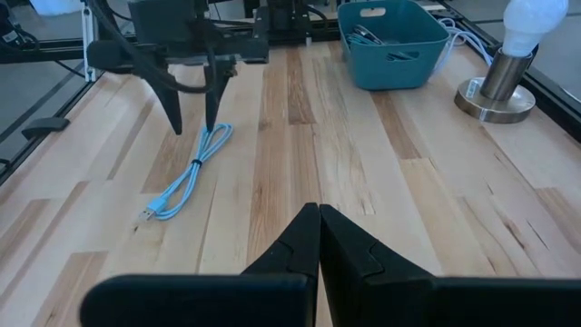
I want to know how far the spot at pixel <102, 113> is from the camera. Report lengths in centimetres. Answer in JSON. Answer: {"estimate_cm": 47.5}
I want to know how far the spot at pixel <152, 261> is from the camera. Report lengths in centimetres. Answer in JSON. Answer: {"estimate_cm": 28.2}
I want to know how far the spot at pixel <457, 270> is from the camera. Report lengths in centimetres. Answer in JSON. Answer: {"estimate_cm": 25.7}
